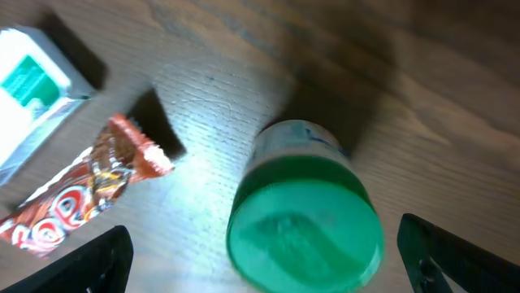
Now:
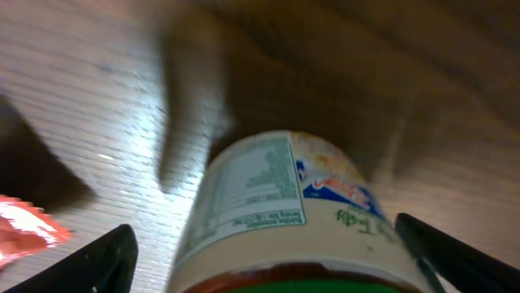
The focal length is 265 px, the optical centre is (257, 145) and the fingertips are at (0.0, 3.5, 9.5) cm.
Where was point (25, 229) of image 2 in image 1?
[150, 161]
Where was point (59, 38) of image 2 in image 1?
[190, 61]
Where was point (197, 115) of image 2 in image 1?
[260, 111]
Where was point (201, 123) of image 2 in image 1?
[262, 114]
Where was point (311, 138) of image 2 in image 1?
[315, 124]
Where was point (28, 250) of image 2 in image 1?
[148, 175]
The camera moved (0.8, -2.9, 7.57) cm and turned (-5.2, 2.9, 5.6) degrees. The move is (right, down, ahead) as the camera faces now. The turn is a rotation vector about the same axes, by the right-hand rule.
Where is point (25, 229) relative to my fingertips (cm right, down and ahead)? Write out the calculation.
In image 1: (150, 161)
Lens distortion: small
With the camera's turn undone = (150, 161) rotated by (5.2, -2.9, -5.6) degrees = (135, 148)
Shift in x = 135 - 25 = 110 px
Pixels from centre = 135 - 257 = -122 px
Depth = (focal length × move right - pixels from centre × move ahead) / shift = (265 × 0.8 - (-122) × 7.57) / 110 = (212 - (-923.54)) / 110 = 1135.54 / 110 = 10.3 cm
Right of the camera = (x - centre x) × depth / focal length = (25 - 257) × 10.3 / 265 = -9.0 cm
Down from the camera = (y - centre y) × depth / focal length = (229 - 145) × 10.3 / 265 = 3.3 cm
Offset = (right, down, depth) - fingertips = (-9.0, 3.3, 10.3) - (0.0, 3.5, 9.5) = (-9.0, -0.2, 0.8) cm
Between the fingers? no
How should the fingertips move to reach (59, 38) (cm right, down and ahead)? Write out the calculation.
In image 1: (190, 61)
Lens distortion: small
With the camera's turn undone = (190, 61) rotated by (5.2, -2.9, -5.6) degrees = (164, 40)
Shift in x = 164 - 59 = 105 px
Pixels from centre = 164 - 257 = -93 px
Depth = (focal length × move right - pixels from centre × move ahead) / shift = (265 × 0.8 - (-93) × 7.57) / 105 = (212 - (-704.01)) / 105 = 916.01 / 105 = 8.7 cm
Right of the camera = (x - centre x) × depth / focal length = (59 - 257) × 8.7 / 265 = -6.5 cm
Down from the camera = (y - centre y) × depth / focal length = (38 - 145) × 8.7 / 265 = -3.5 cm
Offset = (right, down, depth) - fingertips = (-6.5, -3.5, 8.7) - (0.0, 3.5, 9.5) = (-6.5, -7.0, -0.8) cm
Between the fingers? no
